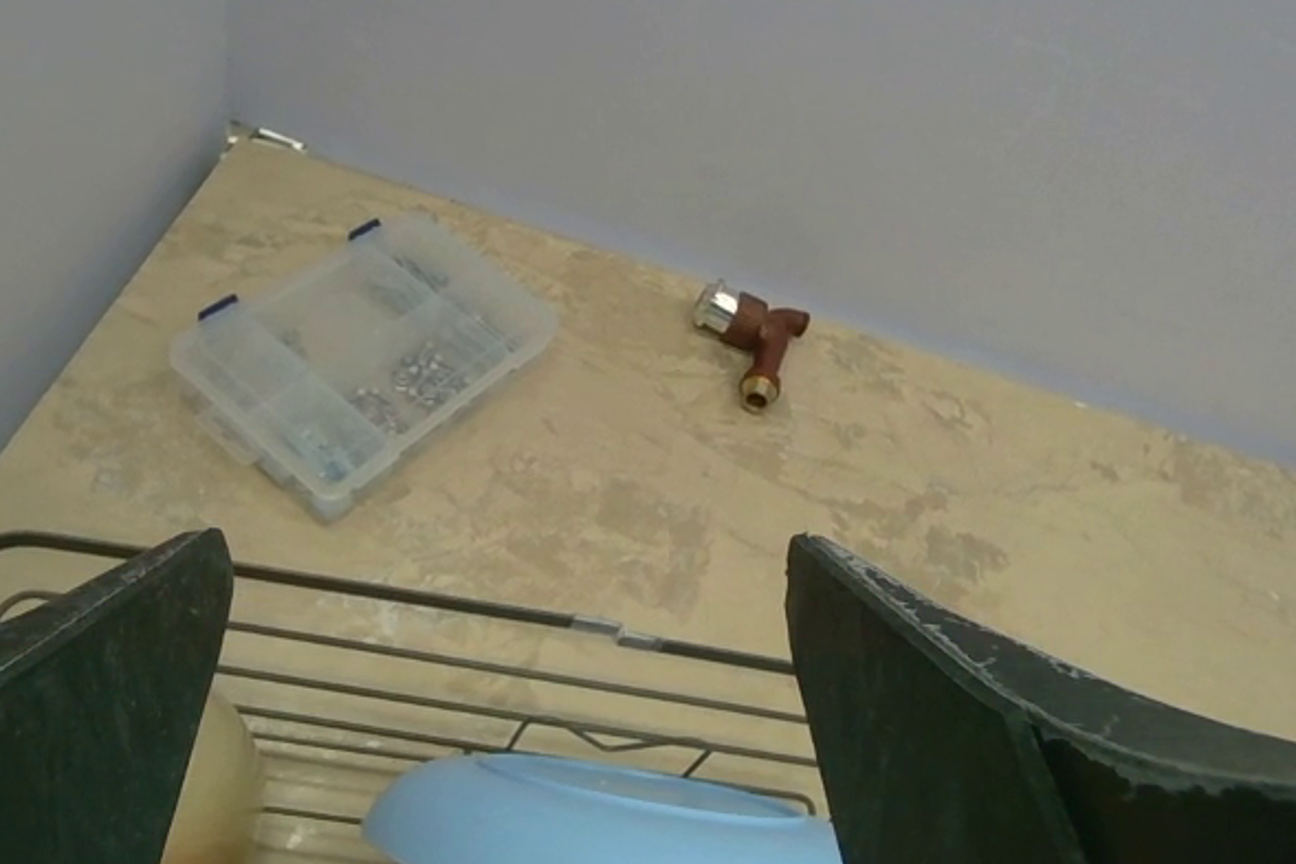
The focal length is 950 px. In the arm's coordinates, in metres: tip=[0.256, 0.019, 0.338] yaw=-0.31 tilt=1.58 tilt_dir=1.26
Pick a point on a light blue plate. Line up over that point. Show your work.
Light blue plate: pixel (581, 840)
Where the gripper would land: below the image
Gap right in the image ~ 0.057 m
Gap up in the image ~ 0.010 m
Image right, in the arm's axes = (cos(yaw), sin(yaw)) = (cos(-0.31), sin(-0.31)) = (0.952, -0.305)
Image up, in the arm's axes = (-sin(yaw), cos(yaw)) = (0.305, 0.952)
Move = gap right * image right + gap up * image up = 0.057 * (0.952, -0.305) + 0.010 * (0.305, 0.952) = (0.057, -0.008) m
Goal = tip + move = (0.256, 0.019) + (0.057, -0.008) = (0.313, 0.011) m
Length of the move = sqrt(0.057**2 + (-0.008)**2) = 0.058 m
Lined up to begin with (within 0.02 m)? 0.058 >= 0.02, so no
